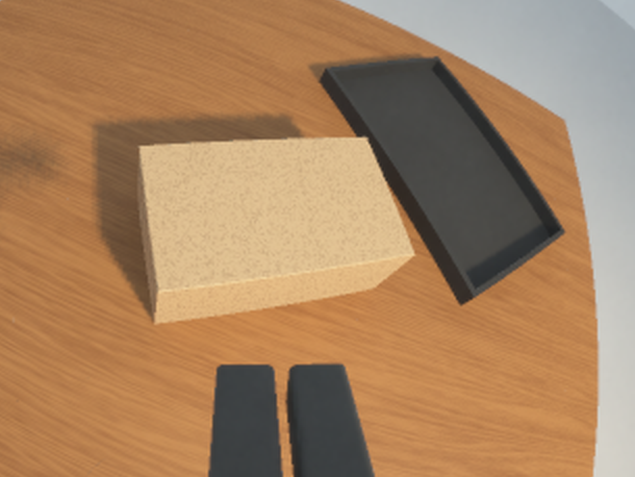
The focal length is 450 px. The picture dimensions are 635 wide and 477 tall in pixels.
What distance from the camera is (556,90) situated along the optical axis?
1966 mm

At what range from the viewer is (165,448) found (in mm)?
230

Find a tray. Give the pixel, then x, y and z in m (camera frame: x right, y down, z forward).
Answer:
[446,169], at (0.125, -0.064, 0.415)

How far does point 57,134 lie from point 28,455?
232mm

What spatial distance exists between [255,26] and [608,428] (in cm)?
148.1

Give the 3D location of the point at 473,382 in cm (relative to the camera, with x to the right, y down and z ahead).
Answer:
(12.4, 11.1, 32.4)

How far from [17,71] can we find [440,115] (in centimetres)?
41.7

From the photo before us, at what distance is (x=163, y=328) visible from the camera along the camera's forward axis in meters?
0.262

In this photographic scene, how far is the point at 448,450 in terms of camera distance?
0.291 m

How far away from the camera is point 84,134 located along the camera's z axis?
11.82 inches

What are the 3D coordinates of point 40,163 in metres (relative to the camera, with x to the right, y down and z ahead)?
(-0.200, -0.053, 0.276)

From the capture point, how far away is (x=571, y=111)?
6.303 ft

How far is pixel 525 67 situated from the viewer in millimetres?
1945

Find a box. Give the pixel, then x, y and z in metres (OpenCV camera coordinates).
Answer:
(263, 223), at (-0.030, -0.008, 0.250)

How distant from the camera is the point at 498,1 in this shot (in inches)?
90.33

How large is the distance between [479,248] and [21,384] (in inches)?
14.46
